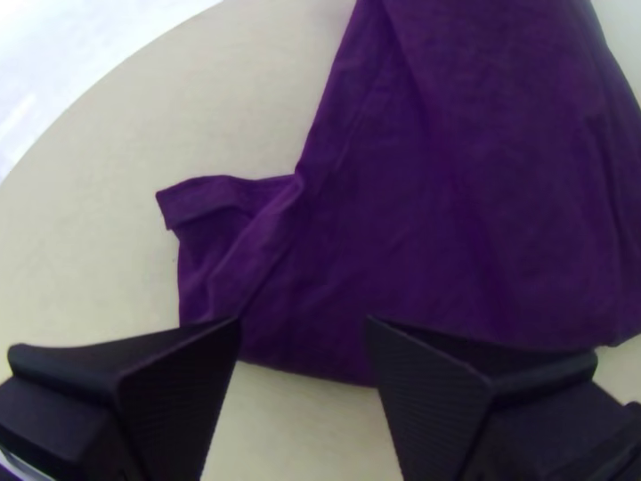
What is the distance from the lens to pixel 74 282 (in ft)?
0.50

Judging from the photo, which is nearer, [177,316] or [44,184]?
[177,316]

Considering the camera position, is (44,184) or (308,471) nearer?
(308,471)

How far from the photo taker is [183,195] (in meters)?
0.14

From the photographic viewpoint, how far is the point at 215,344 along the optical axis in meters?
0.08

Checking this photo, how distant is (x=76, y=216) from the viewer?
0.17 m

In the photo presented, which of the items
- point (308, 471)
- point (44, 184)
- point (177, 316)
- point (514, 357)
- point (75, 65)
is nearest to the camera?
point (514, 357)

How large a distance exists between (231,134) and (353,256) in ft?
0.41

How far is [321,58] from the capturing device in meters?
0.23

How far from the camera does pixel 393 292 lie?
0.464 ft

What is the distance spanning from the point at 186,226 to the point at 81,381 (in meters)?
0.12

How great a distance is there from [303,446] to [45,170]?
297 millimetres

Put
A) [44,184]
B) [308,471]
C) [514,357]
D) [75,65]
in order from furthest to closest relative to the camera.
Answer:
1. [75,65]
2. [44,184]
3. [308,471]
4. [514,357]

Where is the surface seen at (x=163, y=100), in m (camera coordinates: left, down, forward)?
(0.129, -0.119, 0.213)

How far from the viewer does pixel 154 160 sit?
189 millimetres

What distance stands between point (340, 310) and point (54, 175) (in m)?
0.26

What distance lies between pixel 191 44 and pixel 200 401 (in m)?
0.32

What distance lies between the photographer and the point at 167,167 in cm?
18.6

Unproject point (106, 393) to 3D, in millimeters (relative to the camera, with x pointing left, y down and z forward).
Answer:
(33, 24, 35)

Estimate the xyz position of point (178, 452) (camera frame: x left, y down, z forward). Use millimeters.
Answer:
(33, 51, 55)

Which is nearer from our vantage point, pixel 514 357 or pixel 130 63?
pixel 514 357

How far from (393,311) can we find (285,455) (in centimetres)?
9.0

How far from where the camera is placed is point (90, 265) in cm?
15.7
